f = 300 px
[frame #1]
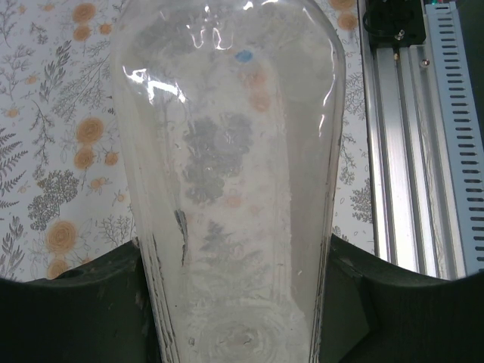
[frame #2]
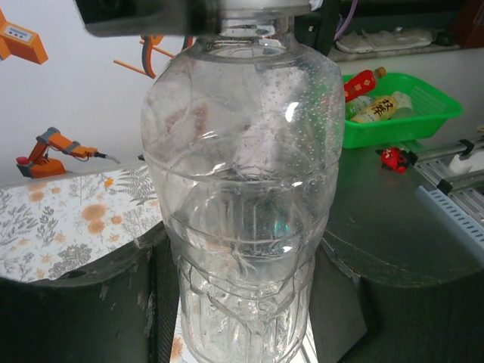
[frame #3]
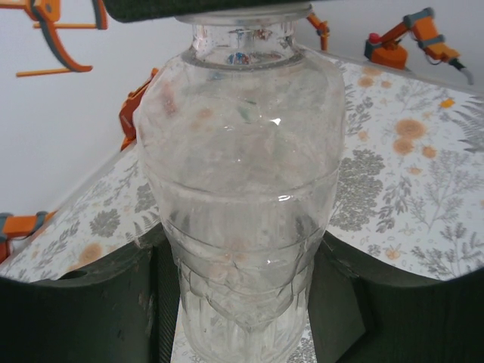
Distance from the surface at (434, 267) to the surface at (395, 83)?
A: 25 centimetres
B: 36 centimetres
B
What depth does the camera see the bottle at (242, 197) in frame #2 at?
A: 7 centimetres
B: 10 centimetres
A
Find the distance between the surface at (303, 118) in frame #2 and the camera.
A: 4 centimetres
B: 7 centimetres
B
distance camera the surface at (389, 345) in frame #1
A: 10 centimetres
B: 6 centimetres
B
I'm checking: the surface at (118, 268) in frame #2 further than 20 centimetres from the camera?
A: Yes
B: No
B
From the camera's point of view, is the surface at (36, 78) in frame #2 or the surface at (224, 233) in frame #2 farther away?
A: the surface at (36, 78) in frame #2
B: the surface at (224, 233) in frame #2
A
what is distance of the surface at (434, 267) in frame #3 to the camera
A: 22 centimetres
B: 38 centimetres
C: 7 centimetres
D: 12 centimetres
B
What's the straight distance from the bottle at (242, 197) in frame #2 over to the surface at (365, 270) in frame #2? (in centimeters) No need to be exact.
4 centimetres
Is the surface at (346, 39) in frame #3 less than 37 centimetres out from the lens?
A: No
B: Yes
A
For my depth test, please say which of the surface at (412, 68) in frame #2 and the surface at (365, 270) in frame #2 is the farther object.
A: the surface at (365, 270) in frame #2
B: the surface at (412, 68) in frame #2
B
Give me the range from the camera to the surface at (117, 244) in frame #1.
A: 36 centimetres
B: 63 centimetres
A
